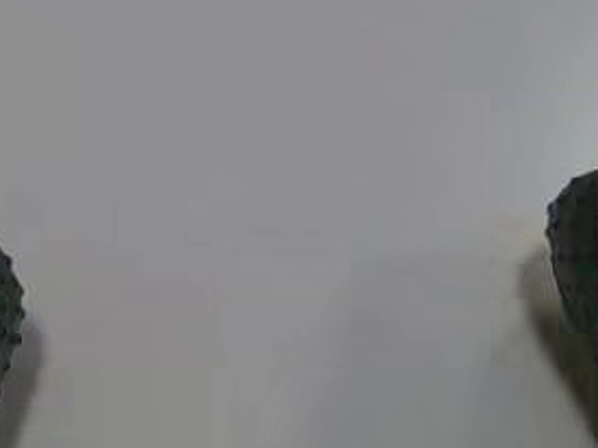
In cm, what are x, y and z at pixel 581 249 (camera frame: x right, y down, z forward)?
(2.9, 0.3, 9.6)

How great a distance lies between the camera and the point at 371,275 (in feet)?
0.390

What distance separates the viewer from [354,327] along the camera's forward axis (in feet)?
0.375

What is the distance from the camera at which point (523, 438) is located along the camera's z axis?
4.14 inches

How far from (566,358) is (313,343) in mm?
31

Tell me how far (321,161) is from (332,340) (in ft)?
0.100

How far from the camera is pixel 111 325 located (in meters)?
0.114

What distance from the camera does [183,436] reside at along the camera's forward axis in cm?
10.5

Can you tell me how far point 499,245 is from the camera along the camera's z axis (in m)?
0.121

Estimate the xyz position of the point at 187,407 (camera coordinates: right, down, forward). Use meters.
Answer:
(-0.014, 0.022, 0.107)

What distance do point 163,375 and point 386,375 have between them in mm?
28

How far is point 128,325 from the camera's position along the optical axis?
0.114 metres

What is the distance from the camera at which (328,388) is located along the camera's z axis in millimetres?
109

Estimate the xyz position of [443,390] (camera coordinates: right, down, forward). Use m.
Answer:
(0.017, 0.020, 0.109)

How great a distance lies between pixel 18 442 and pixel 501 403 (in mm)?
58

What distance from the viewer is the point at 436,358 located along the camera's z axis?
0.112 m
